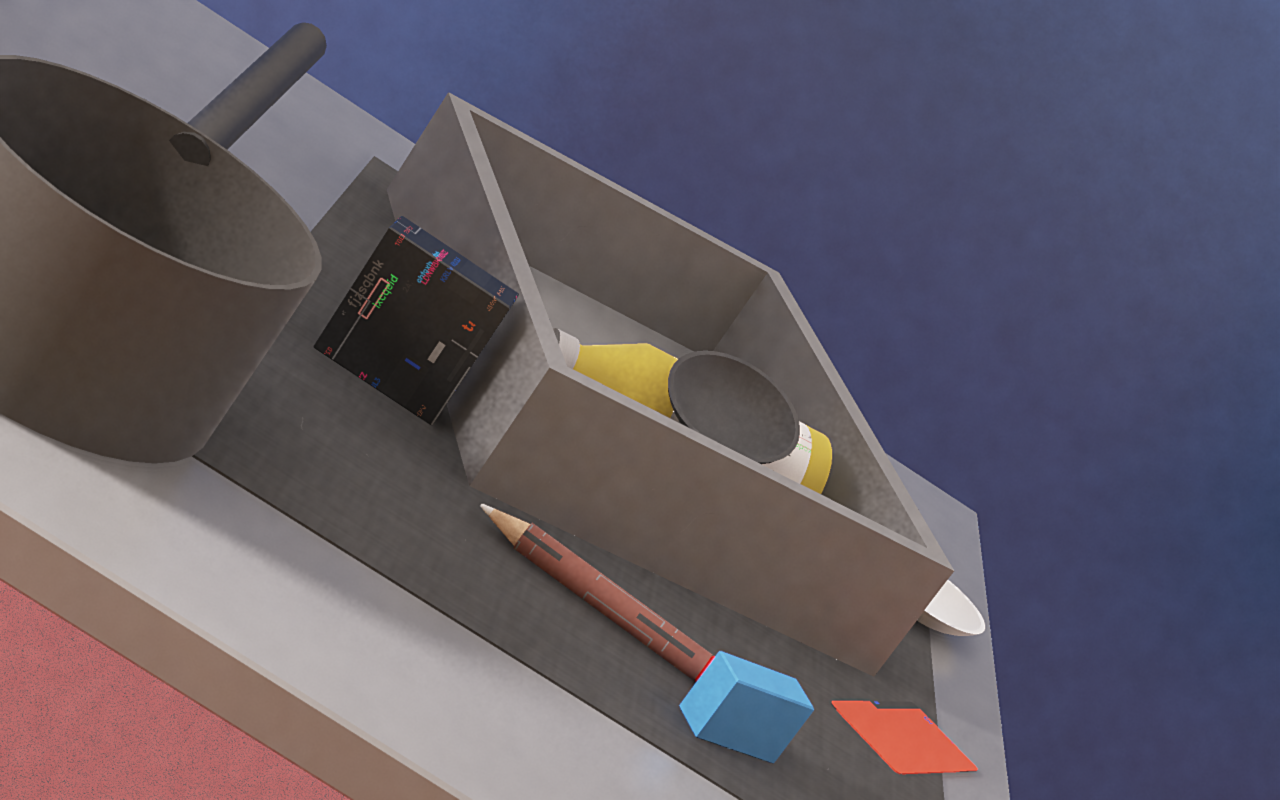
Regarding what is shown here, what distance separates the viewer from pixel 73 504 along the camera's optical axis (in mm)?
982

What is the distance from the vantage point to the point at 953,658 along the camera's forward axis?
4.735ft

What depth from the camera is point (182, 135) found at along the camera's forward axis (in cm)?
113.3

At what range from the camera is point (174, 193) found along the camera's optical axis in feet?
3.75

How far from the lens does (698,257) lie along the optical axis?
1.61 m

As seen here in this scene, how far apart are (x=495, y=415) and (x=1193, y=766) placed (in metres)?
2.82

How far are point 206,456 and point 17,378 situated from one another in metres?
0.11

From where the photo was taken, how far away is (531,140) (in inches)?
61.31

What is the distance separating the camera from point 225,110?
45.88 inches

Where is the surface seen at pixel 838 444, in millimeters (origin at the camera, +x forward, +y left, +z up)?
(1451, -117, -26)

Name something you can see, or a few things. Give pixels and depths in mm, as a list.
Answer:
- bowl (733,405): 1375 mm
- block (746,707): 1137 mm

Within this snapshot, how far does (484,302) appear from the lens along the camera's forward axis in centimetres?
124.7

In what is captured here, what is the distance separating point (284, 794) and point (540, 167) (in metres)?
1.39

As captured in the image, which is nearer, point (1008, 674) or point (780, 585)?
point (780, 585)

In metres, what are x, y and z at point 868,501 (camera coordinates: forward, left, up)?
(1.394, -0.129, -0.057)

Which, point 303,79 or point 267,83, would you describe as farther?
point 303,79

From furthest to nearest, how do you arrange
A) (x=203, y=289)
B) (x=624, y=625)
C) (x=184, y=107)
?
1. (x=184, y=107)
2. (x=624, y=625)
3. (x=203, y=289)

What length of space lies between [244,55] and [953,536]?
0.57 metres
